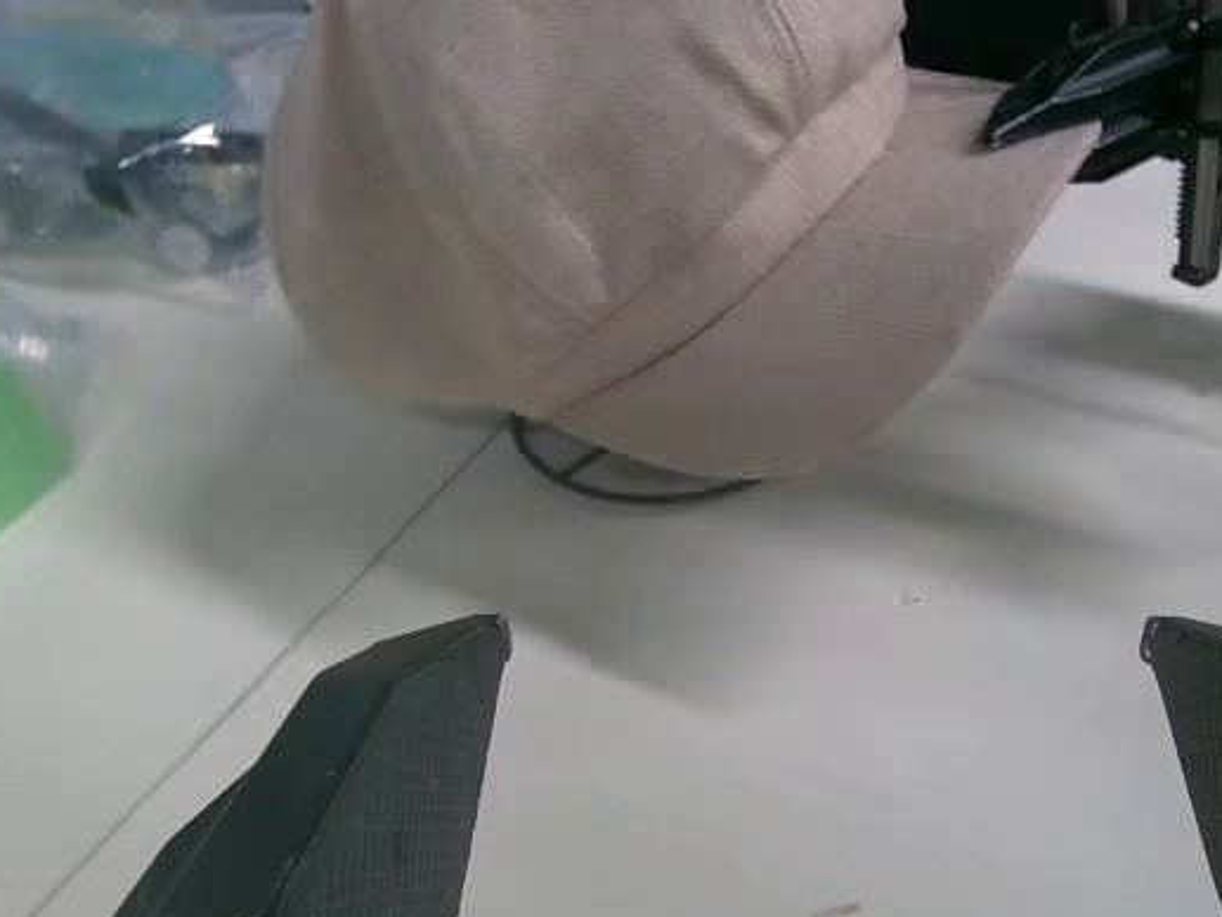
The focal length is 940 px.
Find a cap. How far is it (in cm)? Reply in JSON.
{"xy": [698, 235], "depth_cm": 22.8}
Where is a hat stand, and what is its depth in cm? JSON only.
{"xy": [587, 471], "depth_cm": 34.9}
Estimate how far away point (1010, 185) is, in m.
0.230
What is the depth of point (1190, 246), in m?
0.282
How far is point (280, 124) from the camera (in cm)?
24.4
